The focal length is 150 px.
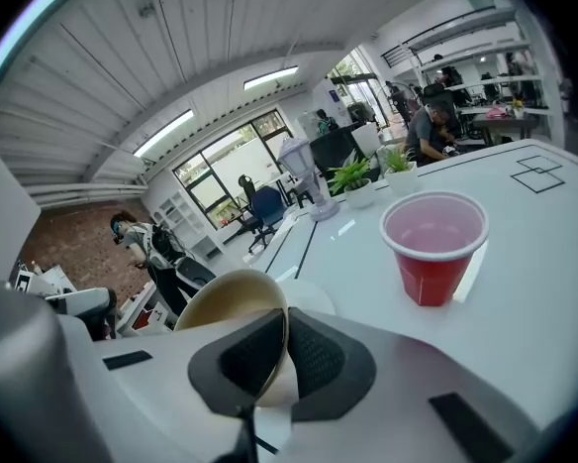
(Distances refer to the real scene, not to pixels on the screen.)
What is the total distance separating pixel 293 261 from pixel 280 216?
1641 mm

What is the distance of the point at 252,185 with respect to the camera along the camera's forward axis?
90.26 inches

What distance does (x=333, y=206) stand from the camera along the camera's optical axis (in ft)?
1.077

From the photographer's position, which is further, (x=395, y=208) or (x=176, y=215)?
(x=176, y=215)

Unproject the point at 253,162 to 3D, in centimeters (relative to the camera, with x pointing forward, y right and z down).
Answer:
(400.7, -98.9, -198.3)

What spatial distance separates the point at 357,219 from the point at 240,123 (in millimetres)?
4718

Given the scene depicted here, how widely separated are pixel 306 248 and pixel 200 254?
430.6 cm

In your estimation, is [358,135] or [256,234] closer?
[358,135]

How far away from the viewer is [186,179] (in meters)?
3.527

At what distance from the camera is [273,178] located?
400.5cm

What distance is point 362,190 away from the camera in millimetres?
258

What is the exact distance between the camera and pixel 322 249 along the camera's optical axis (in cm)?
25.1

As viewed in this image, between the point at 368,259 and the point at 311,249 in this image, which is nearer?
the point at 368,259

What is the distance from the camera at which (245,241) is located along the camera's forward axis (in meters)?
3.323

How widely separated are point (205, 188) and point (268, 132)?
2467mm

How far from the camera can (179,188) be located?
129.69 inches

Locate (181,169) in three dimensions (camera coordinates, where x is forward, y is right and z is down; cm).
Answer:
(340.7, -292.0, -173.5)
